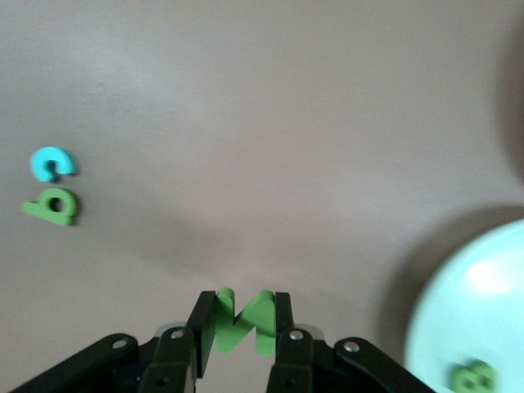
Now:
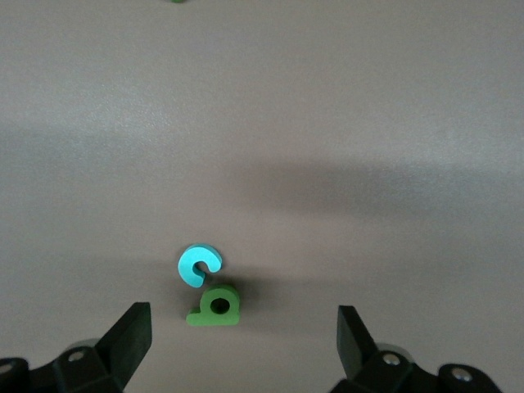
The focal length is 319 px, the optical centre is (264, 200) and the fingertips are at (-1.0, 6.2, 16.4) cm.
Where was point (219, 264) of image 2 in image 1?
[70, 169]
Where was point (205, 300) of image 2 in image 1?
[44, 194]
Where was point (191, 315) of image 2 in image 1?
[28, 203]
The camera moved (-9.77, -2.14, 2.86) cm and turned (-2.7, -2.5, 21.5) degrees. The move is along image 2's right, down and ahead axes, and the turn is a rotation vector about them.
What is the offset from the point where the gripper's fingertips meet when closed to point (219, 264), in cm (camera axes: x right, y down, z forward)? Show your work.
In image 1: (70, 169)
Lens distortion: small
Without the rotation = (70, 169) rotated by (2.7, 2.5, -21.5) degrees = (88, 224)
Disparity in x = 88 − 219 = -131 px
Pixels from centre = 88 − 264 = -176 px
Depth = (focal length × move right − pixels from centre × move ahead) ÷ disparity = (319 × (-9.77) − (-176) × 2.86) ÷ (-131) = (-3116.63 − (-503.36)) ÷ (-131) = -2613.27 ÷ (-131) = 19.9 cm
Right of the camera = (x − centre x) × depth ÷ focal length = (219 − 264) × 19.9 ÷ 319 = -2.8 cm
Down from the camera = (y − centre y) × depth ÷ focal length = (264 − 200) × 19.9 ÷ 319 = 4.0 cm
Offset = (right, down, depth) − fingertips = (-2.8, 4.0, 19.9) − (-1.0, 6.2, 16.4) = (-1.8, -2.2, 3.5) cm
Between the fingers? no
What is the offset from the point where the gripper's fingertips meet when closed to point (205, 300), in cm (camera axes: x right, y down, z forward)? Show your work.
In image 1: (44, 194)
Lens distortion: small
Without the rotation = (44, 194) rotated by (2.7, 2.5, -21.5) degrees = (74, 256)
Disparity in x = 74 − 205 = -131 px
Pixels from centre = 74 − 264 = -190 px
Depth = (focal length × move right − pixels from centre × move ahead) ÷ disparity = (319 × (-9.77) − (-190) × 2.86) ÷ (-131) = (-3116.63 − (-543.4)) ÷ (-131) = -2573.23 ÷ (-131) = 19.6 cm
Right of the camera = (x − centre x) × depth ÷ focal length = (205 − 264) × 19.6 ÷ 319 = -3.6 cm
Down from the camera = (y − centre y) × depth ÷ focal length = (300 − 200) × 19.6 ÷ 319 = 6.1 cm
Offset = (right, down, depth) − fingertips = (-3.6, 6.1, 19.6) − (-1.0, 6.2, 16.4) = (-2.6, -0.1, 3.2) cm
Between the fingers? no
